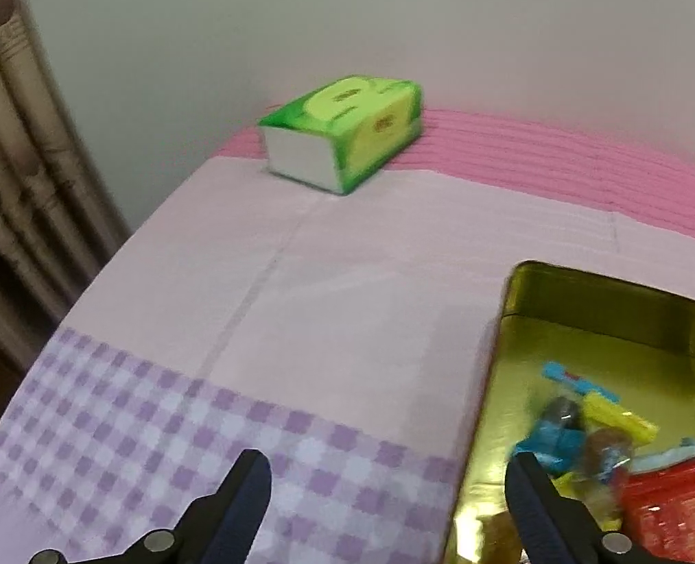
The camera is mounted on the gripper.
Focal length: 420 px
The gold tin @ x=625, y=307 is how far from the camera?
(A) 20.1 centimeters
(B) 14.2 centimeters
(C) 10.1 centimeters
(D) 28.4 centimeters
(A)
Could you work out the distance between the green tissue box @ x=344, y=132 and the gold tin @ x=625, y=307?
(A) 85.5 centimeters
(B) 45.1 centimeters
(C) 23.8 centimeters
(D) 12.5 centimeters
(C)
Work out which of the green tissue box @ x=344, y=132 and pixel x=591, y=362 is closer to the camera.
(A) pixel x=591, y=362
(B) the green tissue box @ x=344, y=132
(A)
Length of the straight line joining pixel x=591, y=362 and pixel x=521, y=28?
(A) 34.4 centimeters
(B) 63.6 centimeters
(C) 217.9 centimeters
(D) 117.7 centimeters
(A)
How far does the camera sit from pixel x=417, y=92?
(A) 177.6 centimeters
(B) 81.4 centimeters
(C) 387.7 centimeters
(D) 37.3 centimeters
(D)
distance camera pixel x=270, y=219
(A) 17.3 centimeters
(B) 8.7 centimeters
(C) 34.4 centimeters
(C)
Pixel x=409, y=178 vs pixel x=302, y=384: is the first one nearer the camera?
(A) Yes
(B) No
(B)
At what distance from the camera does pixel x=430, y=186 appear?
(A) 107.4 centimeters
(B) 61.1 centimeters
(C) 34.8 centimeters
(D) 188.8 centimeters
(C)
